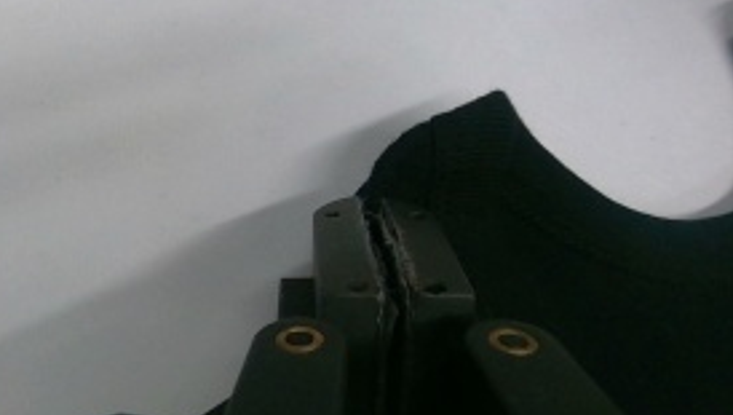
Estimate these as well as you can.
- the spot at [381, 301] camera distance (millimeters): 75
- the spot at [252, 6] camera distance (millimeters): 133
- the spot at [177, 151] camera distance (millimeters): 114
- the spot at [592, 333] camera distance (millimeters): 109
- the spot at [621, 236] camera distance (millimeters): 122
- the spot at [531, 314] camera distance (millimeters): 106
